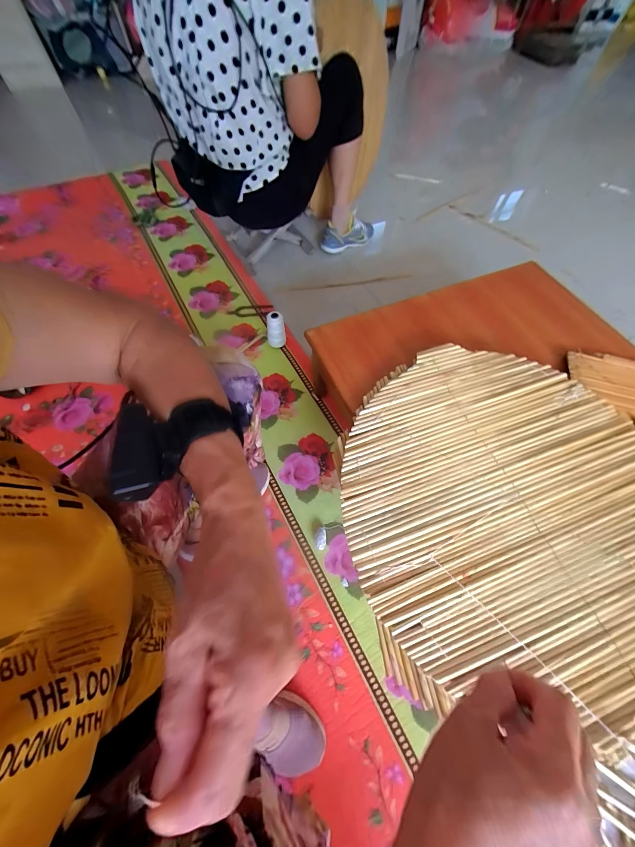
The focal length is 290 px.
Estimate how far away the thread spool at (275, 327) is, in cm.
87.0
